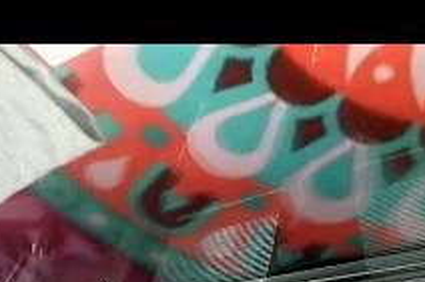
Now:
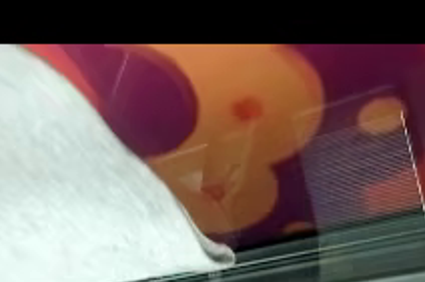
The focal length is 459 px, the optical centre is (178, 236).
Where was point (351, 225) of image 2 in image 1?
[361, 256]
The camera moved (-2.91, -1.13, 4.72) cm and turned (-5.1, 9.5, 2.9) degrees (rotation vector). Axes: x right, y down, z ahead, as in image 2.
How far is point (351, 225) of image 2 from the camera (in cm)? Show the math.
In image 1: (361, 256)
Lens distortion: small
With the camera's turn undone = (361, 256) rotated by (5.1, -9.5, -2.9) degrees = (277, 208)
Shift in x = 277 - 351 = -74 px
Pixels from centre = 277 - 178 = 99 px
Depth = (focal length * move right - pixels from centre * move ahead) / shift = (459 * (-2.91) - 99 * 4.72) / (-74) = (-1335.69 - 467.28) / (-74) = -1802.97 / (-74) = 24.4 cm
